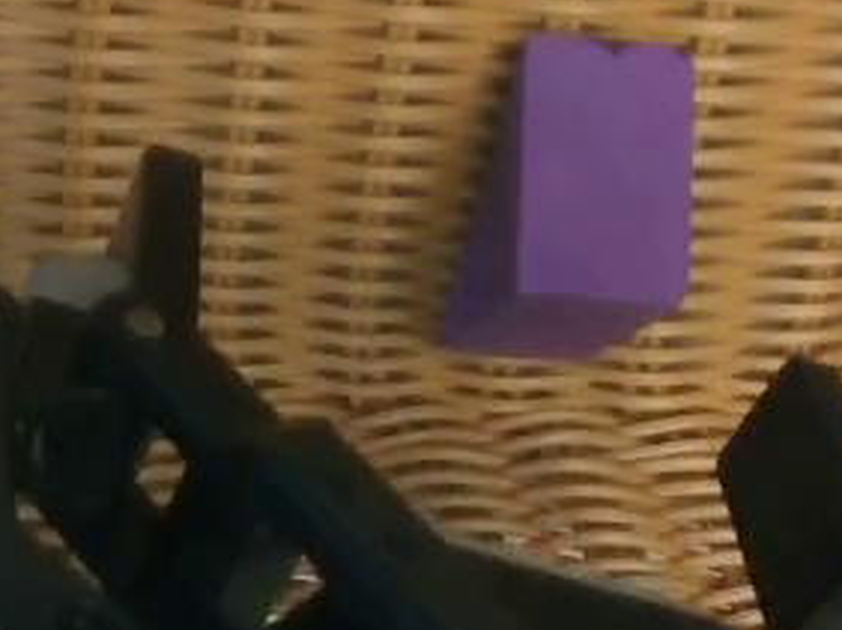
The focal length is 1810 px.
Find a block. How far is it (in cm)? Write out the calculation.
Location: (580, 192)
Edges: (559, 359), (595, 41)
Size in pixels = √((595 - 559)² + (359 - 41)²) = 320 px
Actual size ≈ 5.4 cm
Depth = focal length · actual size / size in pixels = 1810 · 5.4 / 320 = 30.5 cm
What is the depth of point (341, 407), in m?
0.328
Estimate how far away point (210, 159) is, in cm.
30.3
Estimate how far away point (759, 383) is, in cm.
33.1
